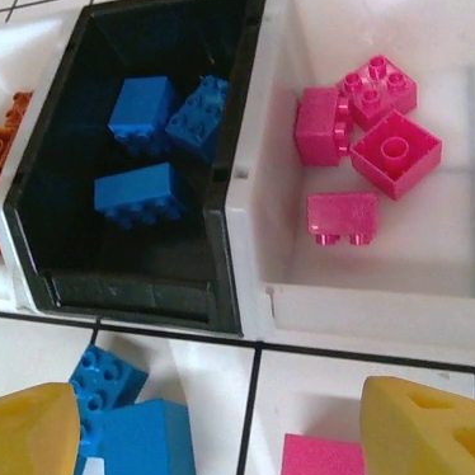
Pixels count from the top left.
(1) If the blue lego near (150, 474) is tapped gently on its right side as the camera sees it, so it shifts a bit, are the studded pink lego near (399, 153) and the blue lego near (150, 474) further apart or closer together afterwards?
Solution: Further apart.
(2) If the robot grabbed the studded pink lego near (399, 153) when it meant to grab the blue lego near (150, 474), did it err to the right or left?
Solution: Right.
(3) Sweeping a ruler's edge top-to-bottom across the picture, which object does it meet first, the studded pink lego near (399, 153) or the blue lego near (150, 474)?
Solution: The studded pink lego.
